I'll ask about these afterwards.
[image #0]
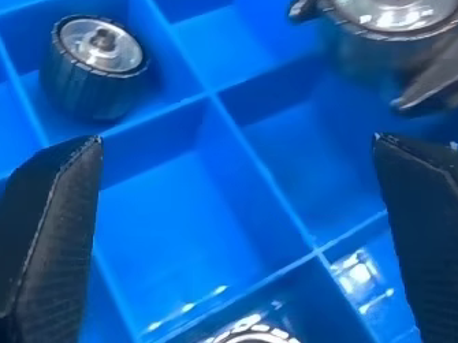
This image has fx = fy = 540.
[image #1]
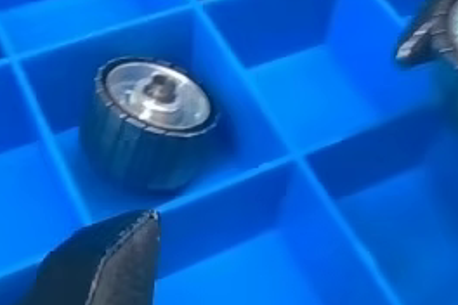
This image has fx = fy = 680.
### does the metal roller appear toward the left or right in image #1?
left

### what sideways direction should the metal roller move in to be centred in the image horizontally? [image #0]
right

